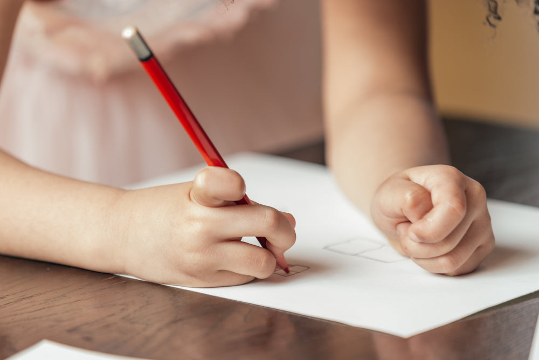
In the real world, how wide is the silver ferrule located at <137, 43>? 0.8 cm.
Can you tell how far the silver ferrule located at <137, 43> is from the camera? 49.5 cm.
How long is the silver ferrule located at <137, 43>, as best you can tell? 2.0 cm.
